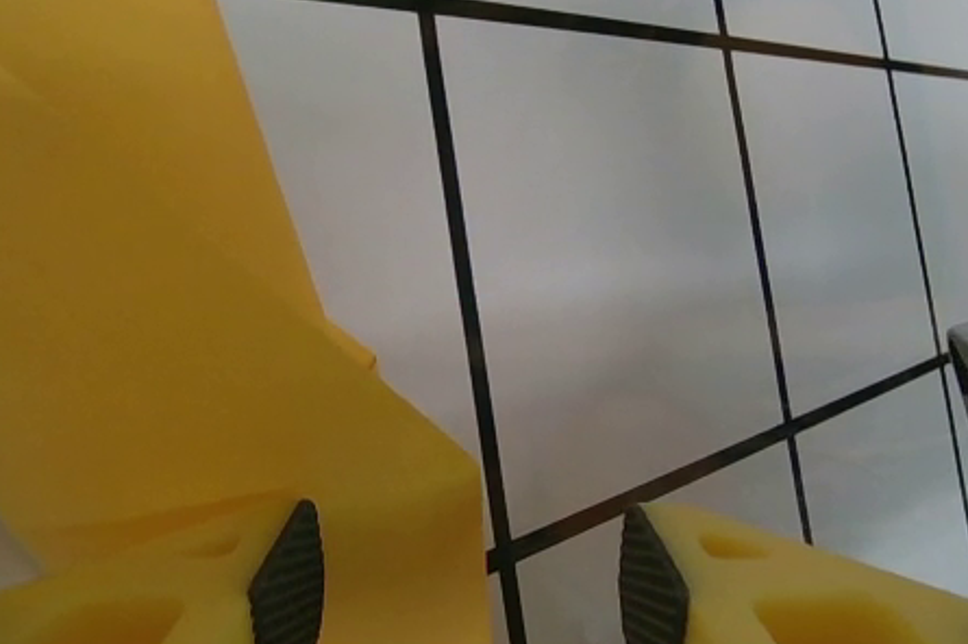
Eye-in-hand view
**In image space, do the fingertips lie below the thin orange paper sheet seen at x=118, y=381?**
yes

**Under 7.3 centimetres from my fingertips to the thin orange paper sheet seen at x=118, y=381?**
yes

